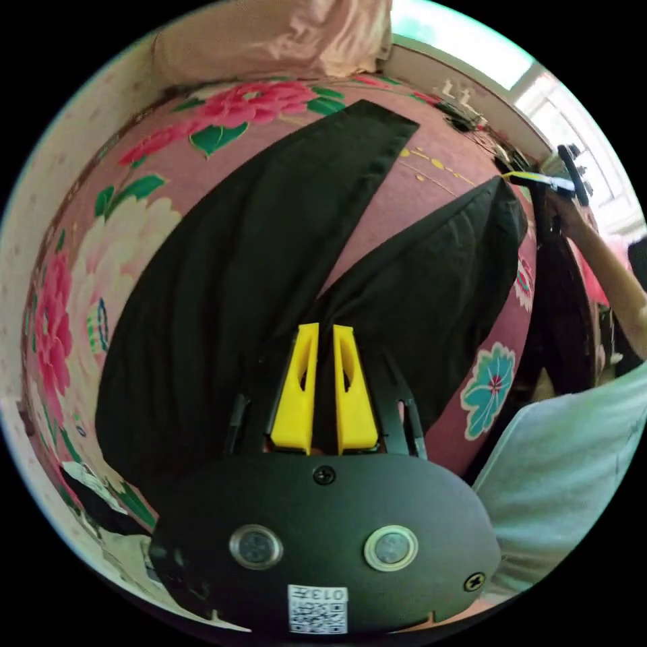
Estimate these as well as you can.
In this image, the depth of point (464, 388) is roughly 26.5 cm.
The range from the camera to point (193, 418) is 21.5 cm.
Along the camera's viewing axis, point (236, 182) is 25.1 cm out.
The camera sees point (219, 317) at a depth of 22.8 cm.
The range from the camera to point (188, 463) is 20.6 cm.
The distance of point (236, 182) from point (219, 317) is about 24.3 cm.
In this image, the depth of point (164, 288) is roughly 22.3 cm.
